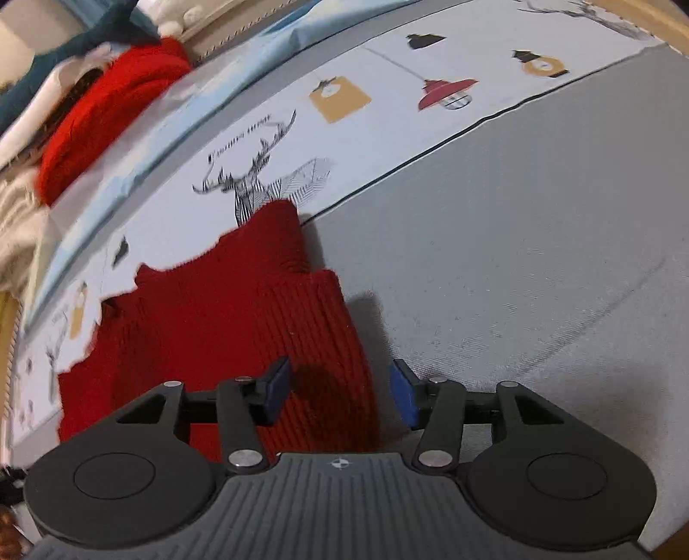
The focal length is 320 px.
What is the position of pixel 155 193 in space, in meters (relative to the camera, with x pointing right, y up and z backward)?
(-0.355, 0.185, -0.523)

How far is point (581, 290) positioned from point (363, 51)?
0.480 metres

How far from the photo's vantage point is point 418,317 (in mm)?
217

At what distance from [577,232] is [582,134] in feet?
0.384

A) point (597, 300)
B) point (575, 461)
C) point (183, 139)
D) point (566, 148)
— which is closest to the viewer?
point (575, 461)

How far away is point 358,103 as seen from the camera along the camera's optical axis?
1.163 ft

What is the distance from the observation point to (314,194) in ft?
1.029

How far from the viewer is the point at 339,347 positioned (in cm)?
16.4

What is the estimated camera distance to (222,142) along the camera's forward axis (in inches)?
18.53

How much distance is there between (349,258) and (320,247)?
3.3 centimetres

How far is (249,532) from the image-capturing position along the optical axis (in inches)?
1.50

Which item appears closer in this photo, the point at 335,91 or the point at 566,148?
the point at 566,148

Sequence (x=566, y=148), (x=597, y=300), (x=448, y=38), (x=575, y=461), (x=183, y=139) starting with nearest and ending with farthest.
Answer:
(x=575, y=461)
(x=597, y=300)
(x=566, y=148)
(x=448, y=38)
(x=183, y=139)

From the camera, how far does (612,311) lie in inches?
6.14

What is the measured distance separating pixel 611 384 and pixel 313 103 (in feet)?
1.509

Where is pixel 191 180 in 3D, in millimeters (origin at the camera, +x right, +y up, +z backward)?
(-243, 178, -463)

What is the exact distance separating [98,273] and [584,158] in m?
0.765

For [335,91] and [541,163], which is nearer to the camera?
[541,163]

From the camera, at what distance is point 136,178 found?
59.8 cm

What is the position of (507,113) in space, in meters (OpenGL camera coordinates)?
(0.165, 0.176, -0.254)

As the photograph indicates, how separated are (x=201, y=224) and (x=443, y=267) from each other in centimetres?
31.0

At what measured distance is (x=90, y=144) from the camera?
60.7 centimetres

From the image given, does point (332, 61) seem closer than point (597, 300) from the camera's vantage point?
No
